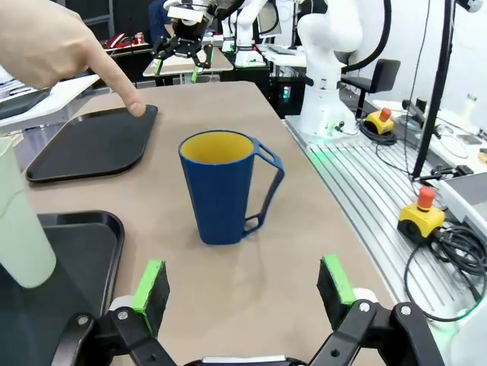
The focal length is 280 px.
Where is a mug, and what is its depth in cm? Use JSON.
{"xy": [226, 188], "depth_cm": 26.7}
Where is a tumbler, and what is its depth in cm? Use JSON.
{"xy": [20, 221], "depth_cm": 21.6}
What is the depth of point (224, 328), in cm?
23.6
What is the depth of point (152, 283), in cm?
10.9
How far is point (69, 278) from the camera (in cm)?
26.5
